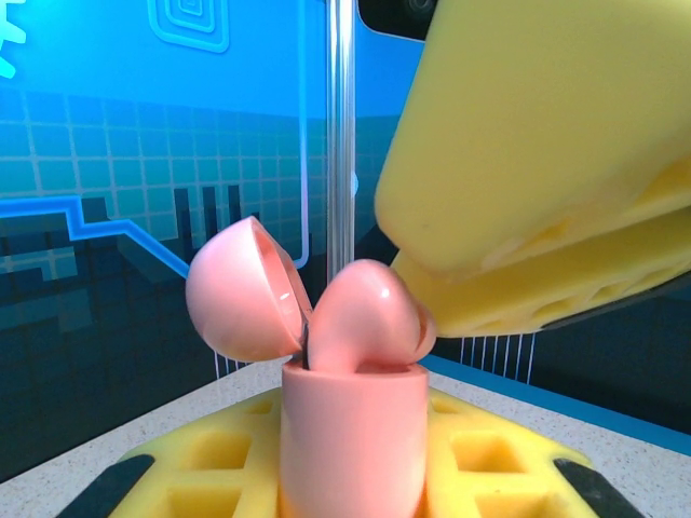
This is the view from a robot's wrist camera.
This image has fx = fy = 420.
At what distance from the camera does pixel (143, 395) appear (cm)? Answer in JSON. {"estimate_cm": 55.8}
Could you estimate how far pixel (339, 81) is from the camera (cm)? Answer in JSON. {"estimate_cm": 73.6}
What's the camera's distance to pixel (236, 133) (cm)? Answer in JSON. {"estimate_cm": 62.0}
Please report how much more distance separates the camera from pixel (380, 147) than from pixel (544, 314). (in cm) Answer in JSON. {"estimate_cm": 65.2}
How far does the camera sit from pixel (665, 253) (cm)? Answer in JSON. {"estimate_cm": 7.2}
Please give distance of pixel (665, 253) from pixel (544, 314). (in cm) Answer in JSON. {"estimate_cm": 2.3}
